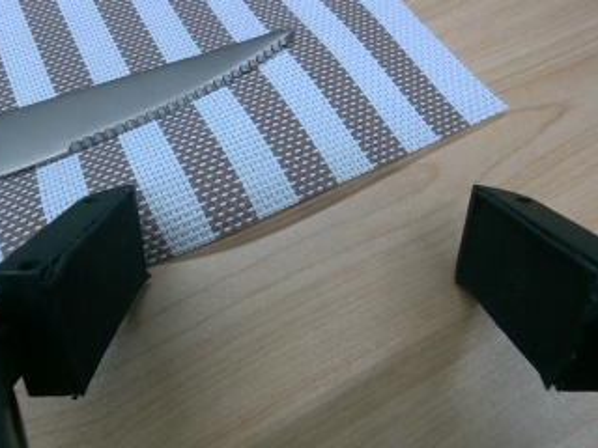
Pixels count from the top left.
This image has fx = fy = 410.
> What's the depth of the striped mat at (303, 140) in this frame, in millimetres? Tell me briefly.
It's about 116 millimetres away.
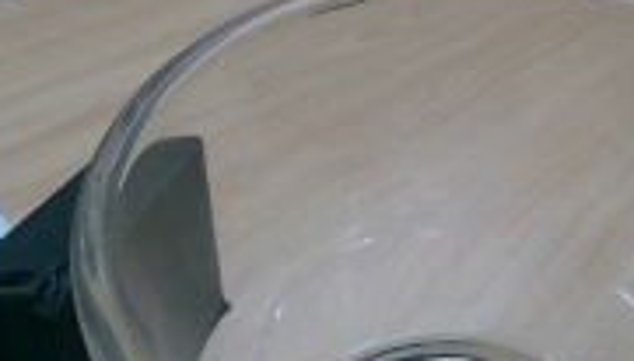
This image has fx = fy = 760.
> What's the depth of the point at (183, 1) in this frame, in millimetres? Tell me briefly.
It's about 480 millimetres away.
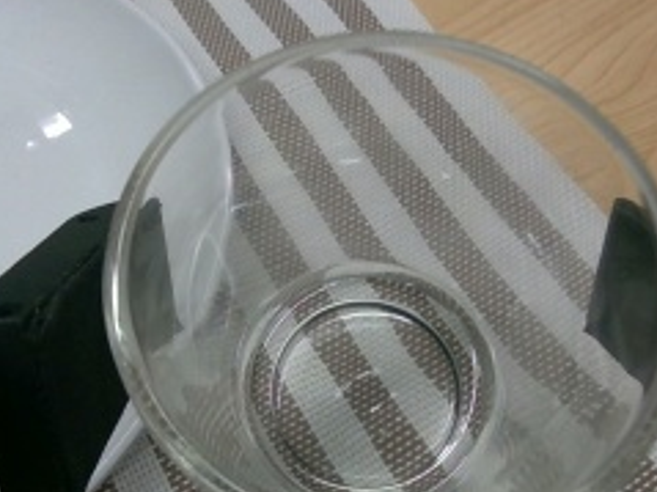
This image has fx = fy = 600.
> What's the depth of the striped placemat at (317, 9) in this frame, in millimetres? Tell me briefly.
It's about 216 millimetres away.
